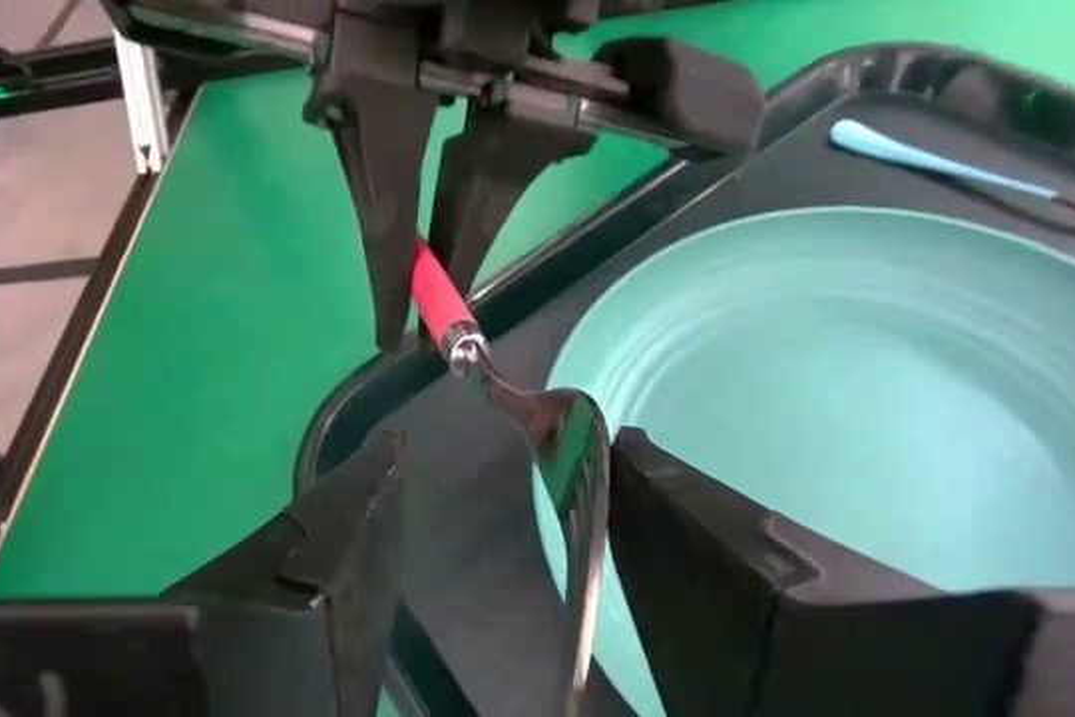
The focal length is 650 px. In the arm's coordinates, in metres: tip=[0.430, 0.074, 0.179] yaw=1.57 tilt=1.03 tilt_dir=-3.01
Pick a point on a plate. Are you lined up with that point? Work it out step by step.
Plate: at (845, 349)
Spot straight below the gripper: (589, 685)
Offset right in the image ≈ 0.141 m
Offset up in the image ≈ 0.142 m
Image right, in the arm's axes = (cos(yaw), sin(yaw)) = (cos(1.57), sin(1.57)) = (0.001, 1.000)
Image up, in the arm's axes = (-sin(yaw), cos(yaw)) = (-1.000, 0.001)
Move = offset right × image right + offset up × image up = 0.141 × (0.001, 1.000) + 0.142 × (-1.000, 0.001) = (-0.142, 0.141) m
New position = tip + move = (0.430, 0.074) + (-0.142, 0.141) = (0.288, 0.215) m
Length of the move = √((-0.142)² + 0.141²) = 0.200 m
Lined up (within 0.02 m)? 0.200 ≥ 0.02, so no
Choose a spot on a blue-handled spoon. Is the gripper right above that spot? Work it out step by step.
Blue-handled spoon: at (853, 138)
Spot straight below the gripper: (589, 685)
Offset right in the image ≈ 0.199 m
Offset up in the image ≈ 0.297 m
Image right, in the arm's axes = (cos(yaw), sin(yaw)) = (cos(1.57), sin(1.57)) = (0.001, 1.000)
Image up, in the arm's axes = (-sin(yaw), cos(yaw)) = (-1.000, 0.001)
Move = offset right × image right + offset up × image up = 0.199 × (0.001, 1.000) + 0.297 × (-1.000, 0.001) = (-0.297, 0.199) m
New position = tip + move = (0.430, 0.074) + (-0.297, 0.199) = (0.133, 0.273) m
Length of the move = √((-0.297)² + 0.199²) = 0.358 m
Lined up (within 0.02 m)? 0.358 ≥ 0.02, so no
